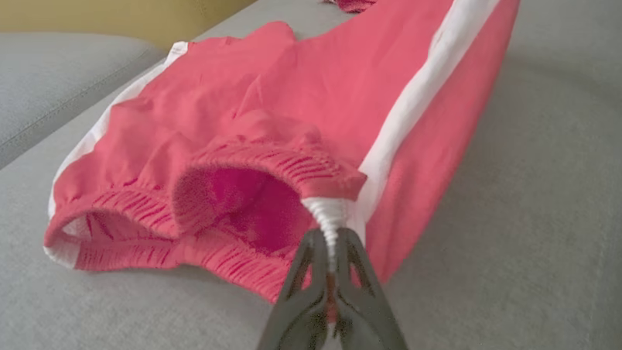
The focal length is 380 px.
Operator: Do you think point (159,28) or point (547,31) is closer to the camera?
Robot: Point (547,31)
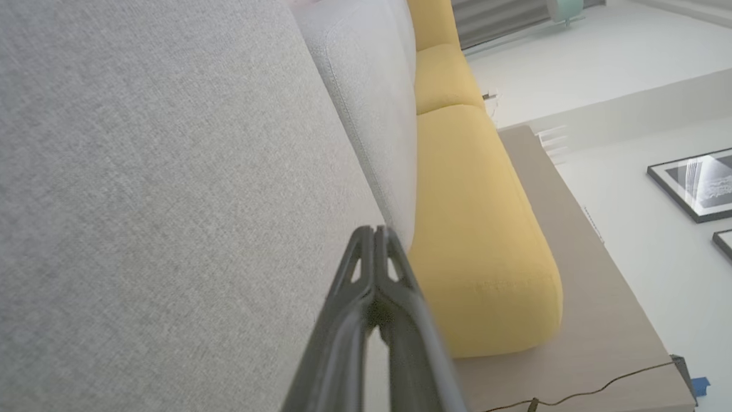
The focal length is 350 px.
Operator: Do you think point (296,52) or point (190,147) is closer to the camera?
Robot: Point (190,147)
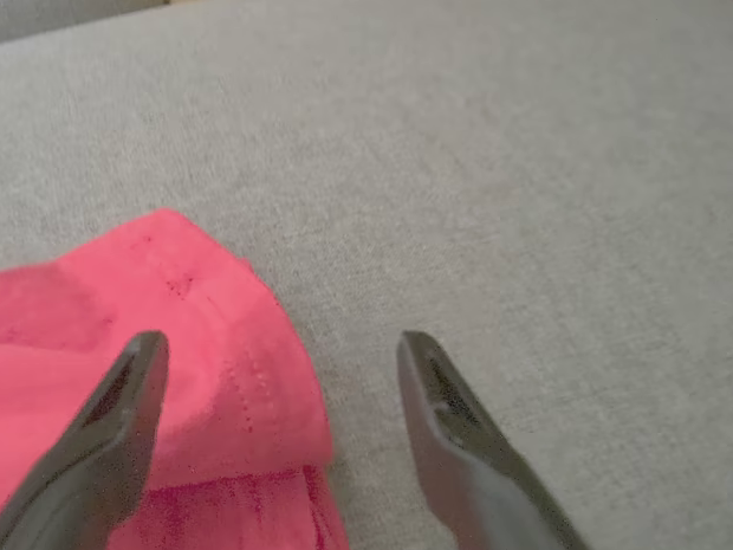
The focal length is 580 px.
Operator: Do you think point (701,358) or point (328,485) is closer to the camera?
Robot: Point (328,485)
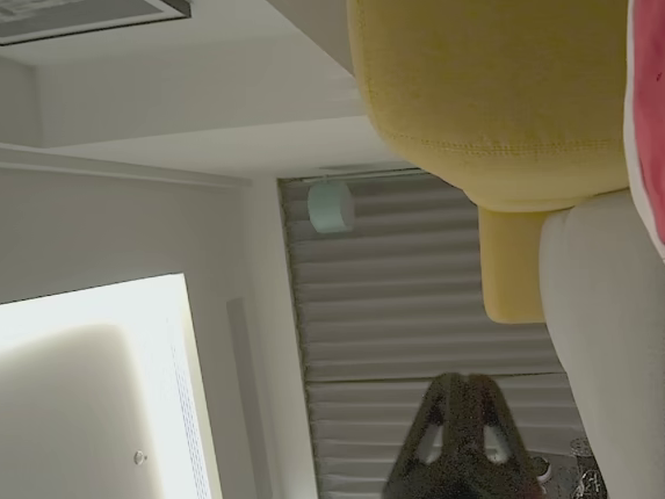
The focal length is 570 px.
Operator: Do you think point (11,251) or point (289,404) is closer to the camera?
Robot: Point (11,251)
